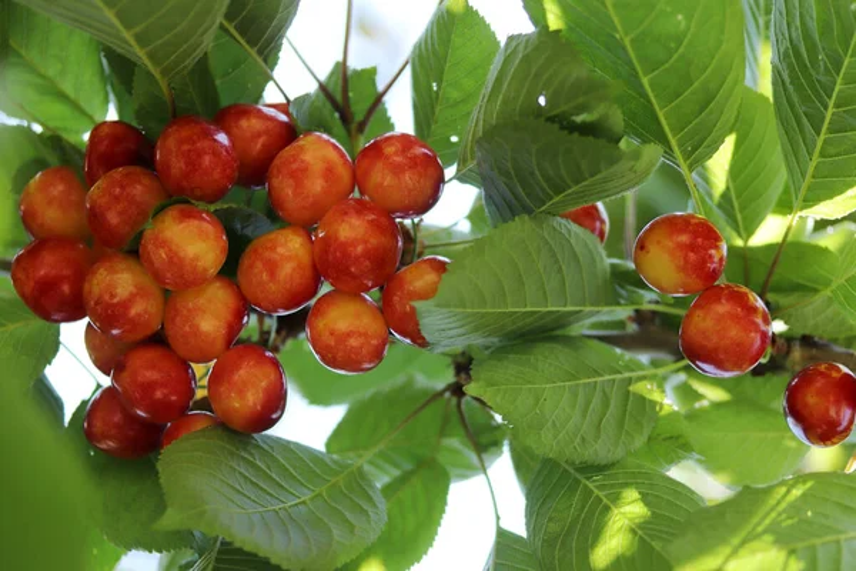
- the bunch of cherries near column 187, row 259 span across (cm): 10.0
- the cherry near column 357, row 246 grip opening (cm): 2.2
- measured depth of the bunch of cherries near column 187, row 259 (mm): 305
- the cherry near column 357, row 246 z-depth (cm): 30.6
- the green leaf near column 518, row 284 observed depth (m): 0.312
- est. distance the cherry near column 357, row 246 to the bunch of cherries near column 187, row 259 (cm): 3.9
